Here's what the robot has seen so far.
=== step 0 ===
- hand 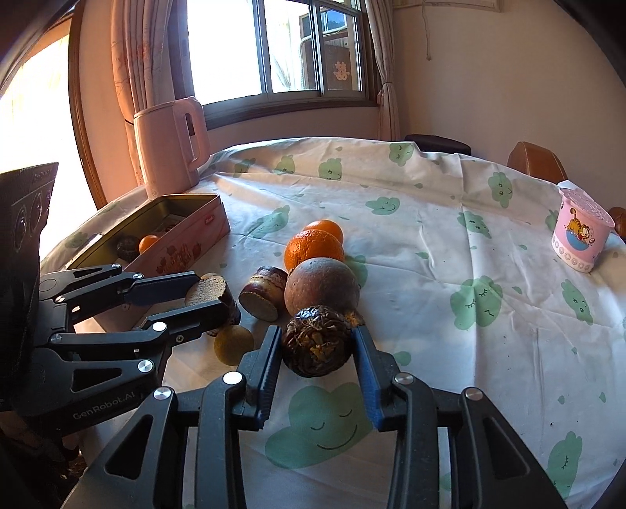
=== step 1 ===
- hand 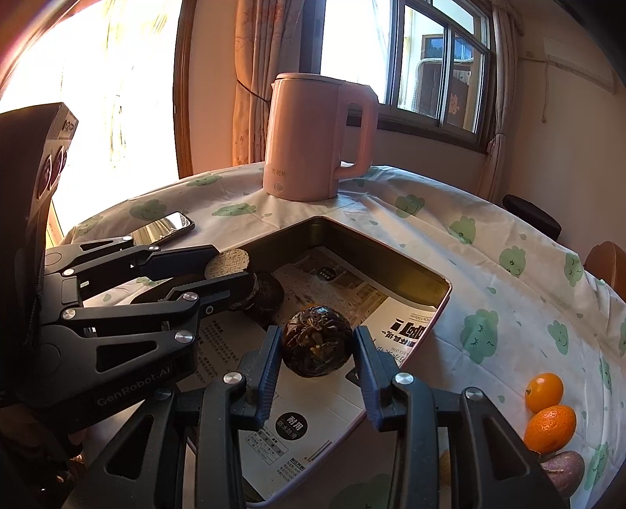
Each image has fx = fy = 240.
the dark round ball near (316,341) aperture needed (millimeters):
32
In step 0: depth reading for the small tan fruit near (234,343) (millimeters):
137
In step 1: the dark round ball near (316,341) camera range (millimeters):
99
